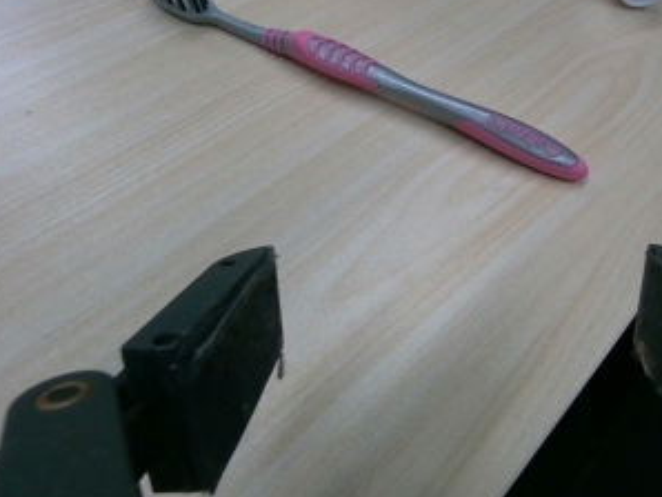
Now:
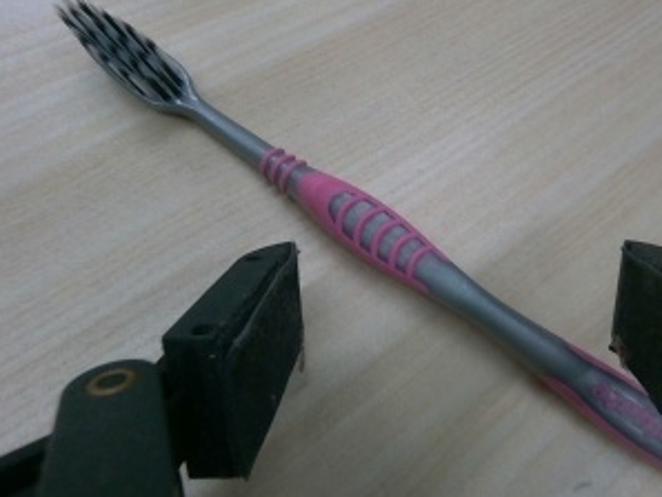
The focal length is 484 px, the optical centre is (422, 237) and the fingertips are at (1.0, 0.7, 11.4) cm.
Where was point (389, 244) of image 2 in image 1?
[348, 61]
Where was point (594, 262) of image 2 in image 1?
[490, 80]
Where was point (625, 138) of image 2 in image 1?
[503, 18]
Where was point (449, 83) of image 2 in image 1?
out of view
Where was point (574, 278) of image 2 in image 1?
[476, 88]
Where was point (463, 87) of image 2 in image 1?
[389, 0]
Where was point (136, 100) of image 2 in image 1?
[178, 20]
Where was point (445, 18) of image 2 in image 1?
out of view
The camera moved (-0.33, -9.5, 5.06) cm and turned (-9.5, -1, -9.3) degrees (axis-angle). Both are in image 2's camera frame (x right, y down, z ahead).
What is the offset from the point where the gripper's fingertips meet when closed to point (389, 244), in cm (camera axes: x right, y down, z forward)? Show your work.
In image 1: (348, 61)
Lens distortion: small
With the camera's turn undone = (348, 61) rotated by (9.5, 1, 9.3) degrees = (390, -46)
Shift in y = -46 − 244 = -290 px
Pixels from centre = -46 − 237 = -283 px
Depth = (focal length × move down − pixels from centre × move ahead) ÷ shift = (484 × (-9.5) − (-283) × 5.06) ÷ (-290) = (-4598 − (-1431.98)) ÷ (-290) = -3166.02 ÷ (-290) = 10.9 cm
Right of the camera = (x − centre x) × depth ÷ focal length = (389 − 422) × 10.9 ÷ 484 = -0.7 cm
Down from the camera = (y − centre y) × depth ÷ focal length = (244 − 237) × 10.9 ÷ 484 = 0.2 cm
From the fingertips = (right, down, depth) − fingertips = (-0.7, 0.2, 10.9) − (1.0, 0.7, 11.4) = (-1.7, -0.5, -0.5) cm
Between the fingers? yes
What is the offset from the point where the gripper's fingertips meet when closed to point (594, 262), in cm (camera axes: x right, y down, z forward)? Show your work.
In image 1: (490, 80)
Lens distortion: small
With the camera's turn undone = (490, 80) rotated by (9.5, 1, 9.3) degrees = (537, 0)
Shift in y = 0 − 262 = -262 px
Pixels from centre = 0 − 237 = -237 px
Depth = (focal length × move down − pixels from centre × move ahead) ÷ shift = (484 × (-9.5) − (-237) × 5.06) ÷ (-262) = (-4598 − (-1199.22)) ÷ (-262) = -3398.78 ÷ (-262) = 13.0 cm
Right of the camera = (x − centre x) × depth ÷ focal length = (594 − 422) × 13.0 ÷ 484 = 4.6 cm
Down from the camera = (y − centre y) × depth ÷ focal length = (262 − 237) × 13.0 ÷ 484 = 0.7 cm
From the fingertips = (right, down, depth) − fingertips = (4.6, 0.7, 13.0) − (1.0, 0.7, 11.4) = (3.6, 0.0, 1.6) cm
Between the fingers? no
